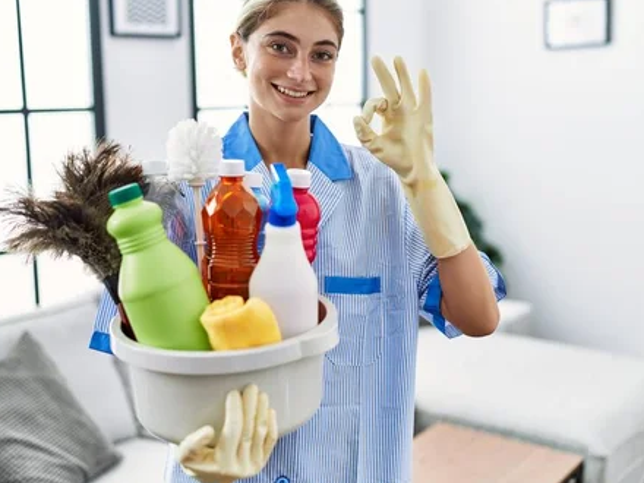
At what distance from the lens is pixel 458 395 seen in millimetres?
2551

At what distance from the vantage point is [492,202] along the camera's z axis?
12.9 ft

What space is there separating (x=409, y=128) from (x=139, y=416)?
15.5 inches

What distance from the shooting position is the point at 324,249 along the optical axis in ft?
3.08

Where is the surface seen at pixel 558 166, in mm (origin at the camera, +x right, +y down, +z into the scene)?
(1088, -347, 3666)

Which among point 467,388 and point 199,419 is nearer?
point 199,419

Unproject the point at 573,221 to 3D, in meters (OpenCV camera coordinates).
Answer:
(1.15, -0.09, 3.66)

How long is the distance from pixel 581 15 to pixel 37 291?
253cm

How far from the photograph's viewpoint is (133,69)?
2631 mm

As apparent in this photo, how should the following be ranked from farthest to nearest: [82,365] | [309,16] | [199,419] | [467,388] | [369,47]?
[369,47] → [467,388] → [82,365] → [309,16] → [199,419]

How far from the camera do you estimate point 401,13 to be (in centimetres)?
387

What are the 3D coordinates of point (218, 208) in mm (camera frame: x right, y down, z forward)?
(-92, -29, 711)

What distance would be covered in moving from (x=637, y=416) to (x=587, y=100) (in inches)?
62.7

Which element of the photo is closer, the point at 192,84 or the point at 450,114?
the point at 192,84

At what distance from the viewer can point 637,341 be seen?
3.57 metres

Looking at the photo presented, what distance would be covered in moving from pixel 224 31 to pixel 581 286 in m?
1.98

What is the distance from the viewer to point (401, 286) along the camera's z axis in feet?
3.19

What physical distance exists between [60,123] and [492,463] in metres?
1.66

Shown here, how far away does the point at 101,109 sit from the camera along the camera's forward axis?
8.36ft

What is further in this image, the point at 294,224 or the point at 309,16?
the point at 309,16

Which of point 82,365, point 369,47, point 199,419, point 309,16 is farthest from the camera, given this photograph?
point 369,47

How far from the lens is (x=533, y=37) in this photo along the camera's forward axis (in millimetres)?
3674

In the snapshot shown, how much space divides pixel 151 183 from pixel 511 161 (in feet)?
10.6
